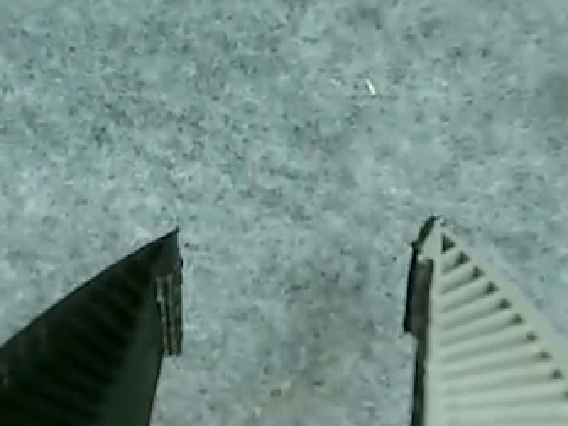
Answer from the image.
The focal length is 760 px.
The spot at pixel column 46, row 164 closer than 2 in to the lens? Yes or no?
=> No
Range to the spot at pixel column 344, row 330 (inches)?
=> 6.0 in
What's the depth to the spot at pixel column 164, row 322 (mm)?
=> 119 mm
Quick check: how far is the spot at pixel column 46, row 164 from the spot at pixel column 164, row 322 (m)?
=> 0.039 m
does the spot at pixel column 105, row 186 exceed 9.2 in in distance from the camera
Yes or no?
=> No
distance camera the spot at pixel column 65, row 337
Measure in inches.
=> 3.9 in
